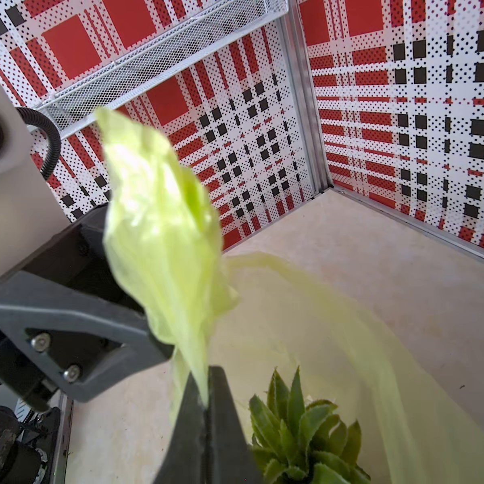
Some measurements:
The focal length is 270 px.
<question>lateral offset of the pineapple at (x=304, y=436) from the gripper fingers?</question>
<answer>6.3 centimeters right.</answer>
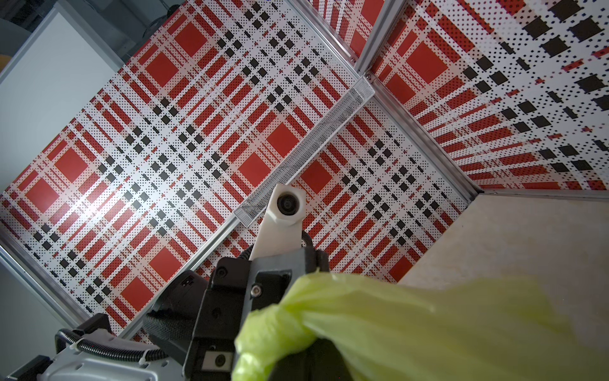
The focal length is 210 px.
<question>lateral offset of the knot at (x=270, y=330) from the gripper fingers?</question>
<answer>1.2 centimeters left.</answer>
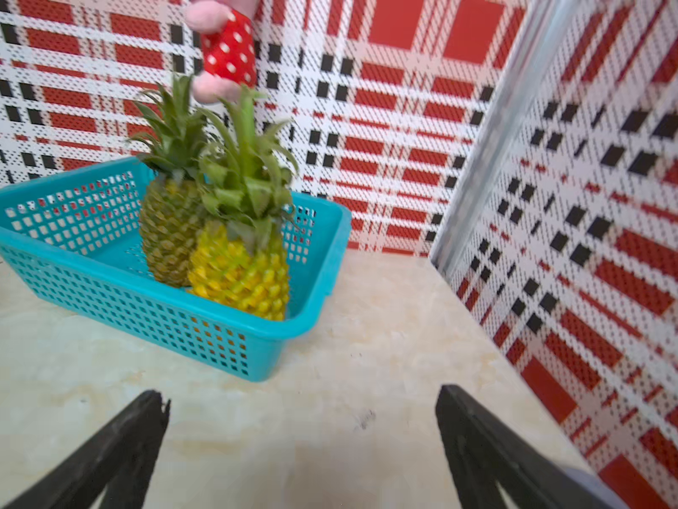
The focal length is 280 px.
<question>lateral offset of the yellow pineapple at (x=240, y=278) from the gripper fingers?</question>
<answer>5.0 centimeters left.</answer>
